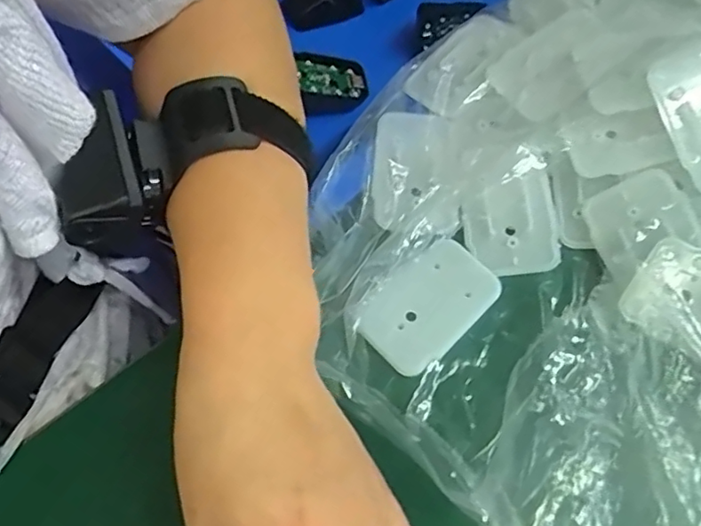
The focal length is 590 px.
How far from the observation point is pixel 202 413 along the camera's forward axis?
195 millimetres

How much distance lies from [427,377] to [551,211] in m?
0.104

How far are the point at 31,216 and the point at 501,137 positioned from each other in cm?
22.4

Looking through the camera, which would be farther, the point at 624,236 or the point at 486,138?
the point at 486,138

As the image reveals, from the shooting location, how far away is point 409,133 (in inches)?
12.19

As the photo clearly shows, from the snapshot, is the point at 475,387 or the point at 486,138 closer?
the point at 475,387

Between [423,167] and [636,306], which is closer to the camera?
[636,306]

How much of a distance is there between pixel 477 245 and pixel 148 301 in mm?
171

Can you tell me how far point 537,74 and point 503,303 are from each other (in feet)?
0.398

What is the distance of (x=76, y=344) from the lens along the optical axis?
0.291 metres

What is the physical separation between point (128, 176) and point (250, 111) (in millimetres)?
54

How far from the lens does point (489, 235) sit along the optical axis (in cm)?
29.4

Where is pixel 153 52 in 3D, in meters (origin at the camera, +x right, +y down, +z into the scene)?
(-0.085, -0.090, 0.253)

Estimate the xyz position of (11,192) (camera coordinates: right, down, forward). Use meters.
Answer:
(-0.112, -0.023, 0.195)

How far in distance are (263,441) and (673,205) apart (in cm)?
21.2

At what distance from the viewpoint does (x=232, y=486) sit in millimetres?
182

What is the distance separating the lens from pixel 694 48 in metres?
0.244

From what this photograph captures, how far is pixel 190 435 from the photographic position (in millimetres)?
196

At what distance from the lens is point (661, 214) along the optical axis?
27.1cm

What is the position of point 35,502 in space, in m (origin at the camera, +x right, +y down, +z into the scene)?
(-0.146, 0.111, 0.273)

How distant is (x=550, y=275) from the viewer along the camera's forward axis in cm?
29.0
